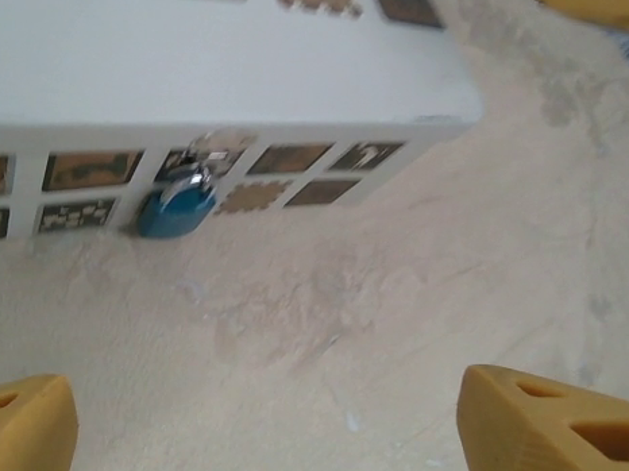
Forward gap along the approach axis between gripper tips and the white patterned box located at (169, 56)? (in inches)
It's 3.4 inches.
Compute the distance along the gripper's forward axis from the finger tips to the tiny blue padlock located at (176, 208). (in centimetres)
About 10.2 centimetres.
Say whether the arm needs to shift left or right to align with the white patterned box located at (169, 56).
My answer: left.
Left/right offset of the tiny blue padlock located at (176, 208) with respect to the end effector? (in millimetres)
Something like 31 millimetres left.
